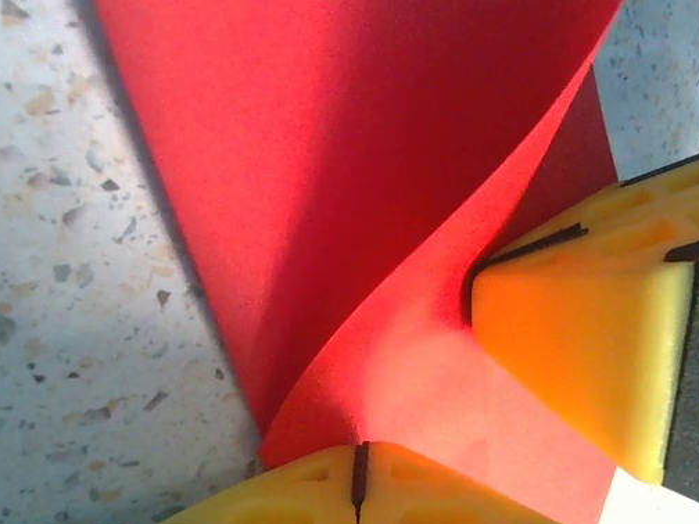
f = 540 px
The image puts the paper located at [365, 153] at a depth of 8.6 centimeters.
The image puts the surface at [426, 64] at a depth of 9.1 centimeters.
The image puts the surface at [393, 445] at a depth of 8.7 centimeters.
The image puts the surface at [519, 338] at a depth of 9.2 centimeters.
